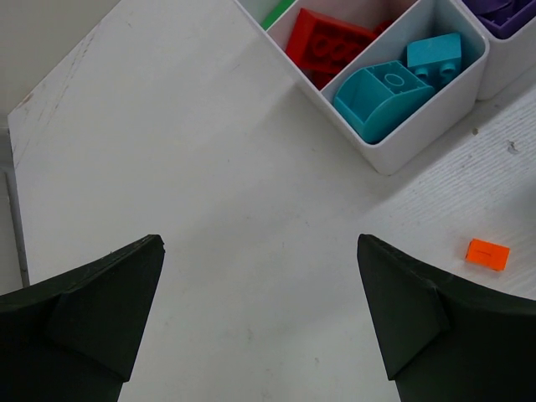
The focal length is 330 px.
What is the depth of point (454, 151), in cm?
25.3
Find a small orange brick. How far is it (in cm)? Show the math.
Pixel: (487, 252)
Edge pixels: (483, 266), (490, 243)
Apparent span = √((490 - 483)² + (266 - 243)²) = 24 px
Actual span ≈ 1.6 cm
Depth = focal length × actual span / apparent span = 330 × 1.6 / 24 = 22.0 cm
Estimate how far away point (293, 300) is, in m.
0.281
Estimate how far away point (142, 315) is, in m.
0.128
